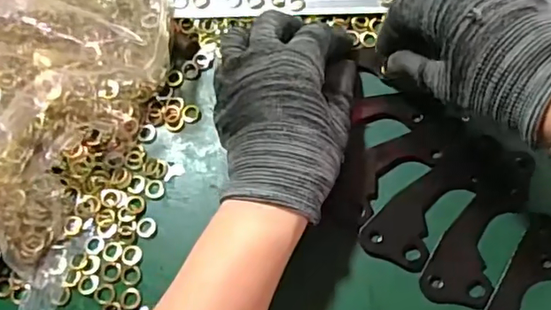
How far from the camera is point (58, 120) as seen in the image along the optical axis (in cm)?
35.8

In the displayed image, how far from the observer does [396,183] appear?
34.4 cm

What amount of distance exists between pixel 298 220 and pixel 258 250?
2.9 cm

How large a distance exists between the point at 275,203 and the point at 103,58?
0.528 ft

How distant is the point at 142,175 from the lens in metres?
0.363

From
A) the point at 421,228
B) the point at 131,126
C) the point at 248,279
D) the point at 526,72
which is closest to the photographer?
the point at 526,72

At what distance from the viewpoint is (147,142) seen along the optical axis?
37.1 centimetres

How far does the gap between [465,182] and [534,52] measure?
0.112m

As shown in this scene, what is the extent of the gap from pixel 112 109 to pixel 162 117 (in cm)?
3.3

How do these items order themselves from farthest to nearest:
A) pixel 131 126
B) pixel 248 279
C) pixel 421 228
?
pixel 131 126 > pixel 421 228 > pixel 248 279

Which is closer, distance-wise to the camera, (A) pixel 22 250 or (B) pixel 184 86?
(A) pixel 22 250

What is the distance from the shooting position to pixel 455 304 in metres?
0.314

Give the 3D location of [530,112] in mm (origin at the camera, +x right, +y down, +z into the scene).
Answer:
(123, -20, 250)

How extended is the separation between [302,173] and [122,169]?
0.136m

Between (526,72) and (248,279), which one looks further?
(248,279)

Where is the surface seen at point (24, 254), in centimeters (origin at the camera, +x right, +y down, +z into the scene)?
(-15.2, 6.1, 34.2)

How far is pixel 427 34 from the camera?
282 millimetres

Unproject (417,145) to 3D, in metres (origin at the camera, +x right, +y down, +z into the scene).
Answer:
(0.095, -0.006, 0.351)

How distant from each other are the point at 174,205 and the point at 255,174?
8.3 cm

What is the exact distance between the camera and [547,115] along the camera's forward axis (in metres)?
0.246

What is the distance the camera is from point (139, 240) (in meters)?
0.349

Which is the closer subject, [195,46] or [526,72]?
[526,72]

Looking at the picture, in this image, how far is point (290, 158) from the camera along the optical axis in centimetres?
29.3
